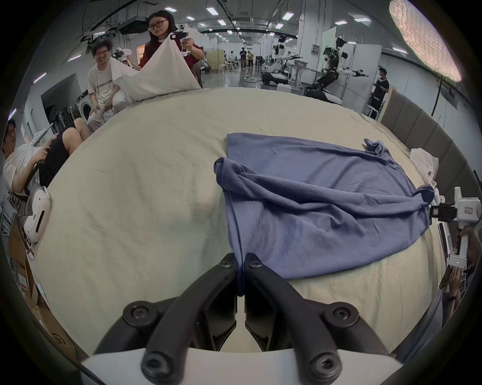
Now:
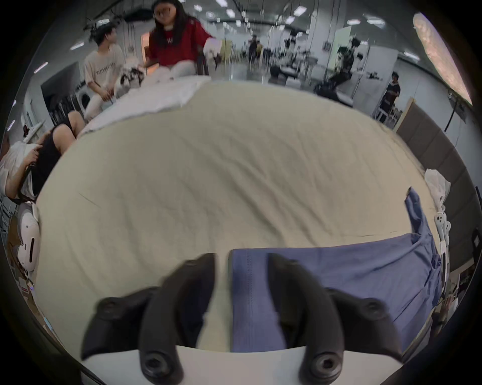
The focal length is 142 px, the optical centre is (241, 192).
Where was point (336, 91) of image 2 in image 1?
[324, 92]
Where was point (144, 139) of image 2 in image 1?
[150, 131]
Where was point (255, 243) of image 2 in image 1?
hidden
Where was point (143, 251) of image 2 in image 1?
[146, 190]
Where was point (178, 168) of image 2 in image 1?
[175, 144]
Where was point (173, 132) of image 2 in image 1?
[172, 125]
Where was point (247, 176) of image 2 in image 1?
[223, 145]
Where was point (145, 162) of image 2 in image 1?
[151, 143]
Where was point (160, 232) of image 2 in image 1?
[160, 178]
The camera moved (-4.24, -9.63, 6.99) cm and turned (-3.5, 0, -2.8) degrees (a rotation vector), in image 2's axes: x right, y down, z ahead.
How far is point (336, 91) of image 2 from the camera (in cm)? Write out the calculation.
Match in image 1: (324, 92)
Lens distortion: too large to triangulate
Estimated depth ≈ 162.8 cm
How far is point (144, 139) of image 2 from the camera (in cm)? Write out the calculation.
Match in image 1: (150, 131)
Lens distortion: too large to triangulate
Estimated depth ≈ 26.2 cm
